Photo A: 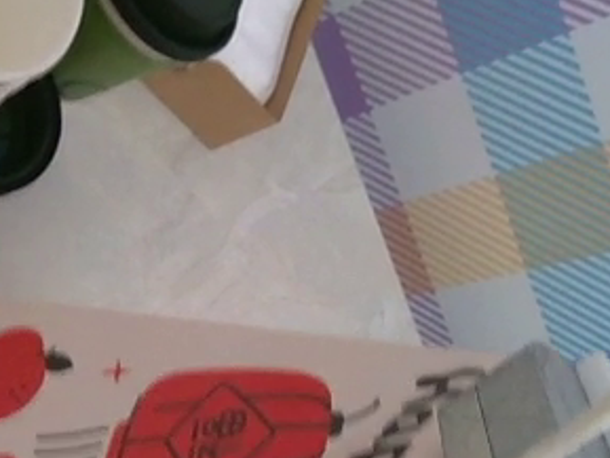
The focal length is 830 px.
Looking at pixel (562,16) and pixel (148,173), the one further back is pixel (562,16).
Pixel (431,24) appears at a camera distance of 0.724m.
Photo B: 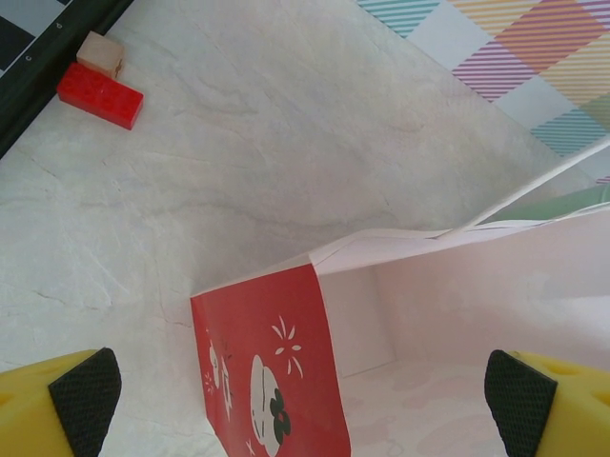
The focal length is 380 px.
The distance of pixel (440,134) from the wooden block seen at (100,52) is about 0.424m.
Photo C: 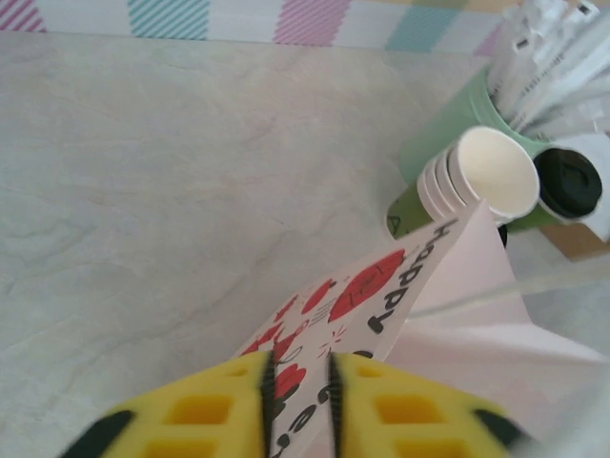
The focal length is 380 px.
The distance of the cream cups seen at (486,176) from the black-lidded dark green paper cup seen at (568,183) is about 0.117m.
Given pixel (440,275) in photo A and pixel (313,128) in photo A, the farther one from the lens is pixel (440,275) in photo A.
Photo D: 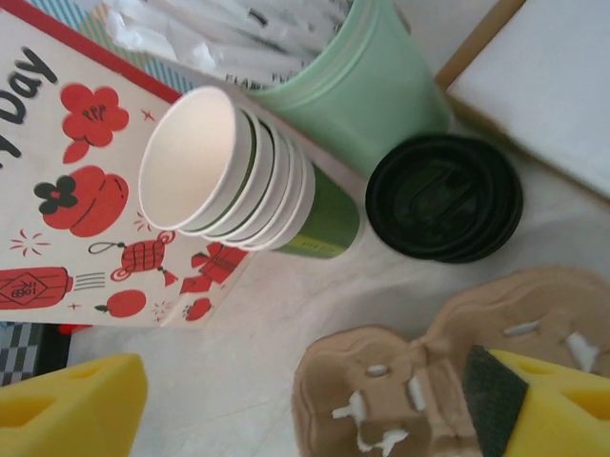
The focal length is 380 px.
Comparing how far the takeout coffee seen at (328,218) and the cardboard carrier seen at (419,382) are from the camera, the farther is the takeout coffee.
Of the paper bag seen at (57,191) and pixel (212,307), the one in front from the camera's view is the paper bag seen at (57,191).
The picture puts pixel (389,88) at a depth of 0.239m.
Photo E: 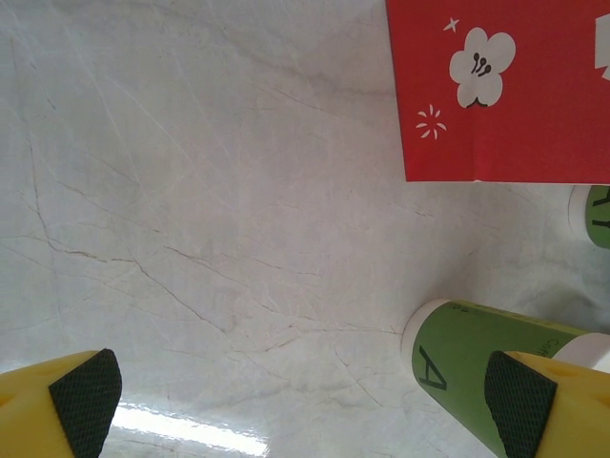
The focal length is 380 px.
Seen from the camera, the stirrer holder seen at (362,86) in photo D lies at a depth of 0.227m.
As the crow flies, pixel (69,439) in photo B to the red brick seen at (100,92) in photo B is 0.332m.
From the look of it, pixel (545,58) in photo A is 0.689m from the camera.
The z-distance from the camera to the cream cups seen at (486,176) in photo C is 0.364m.
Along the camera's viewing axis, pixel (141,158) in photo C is 0.400m out.
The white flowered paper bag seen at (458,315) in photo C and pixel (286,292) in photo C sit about 0.259m from each other.
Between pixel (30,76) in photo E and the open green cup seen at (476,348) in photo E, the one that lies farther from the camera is the open green cup seen at (476,348) in photo E.
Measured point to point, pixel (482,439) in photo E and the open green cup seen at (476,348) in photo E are 0.044m apart.
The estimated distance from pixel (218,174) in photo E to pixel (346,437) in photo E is 0.185m.
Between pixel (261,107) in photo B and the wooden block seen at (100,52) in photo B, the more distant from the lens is pixel (261,107) in photo B.
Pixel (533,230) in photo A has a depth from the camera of 0.733m.
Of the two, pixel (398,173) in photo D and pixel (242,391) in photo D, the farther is pixel (242,391) in photo D.
